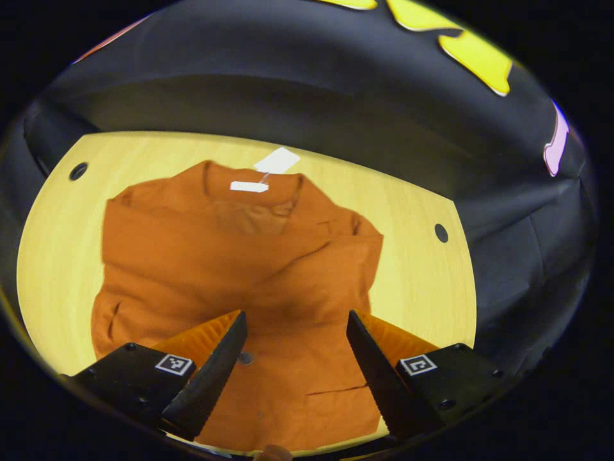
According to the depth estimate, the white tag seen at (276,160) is forty centimetres from the camera.
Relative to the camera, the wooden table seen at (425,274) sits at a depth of thirty-nine centimetres.
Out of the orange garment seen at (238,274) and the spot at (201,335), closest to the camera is the spot at (201,335).
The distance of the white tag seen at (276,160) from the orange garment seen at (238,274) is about twenty-seven centimetres.
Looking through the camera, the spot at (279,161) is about forty centimetres away.
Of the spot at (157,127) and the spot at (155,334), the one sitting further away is the spot at (157,127).
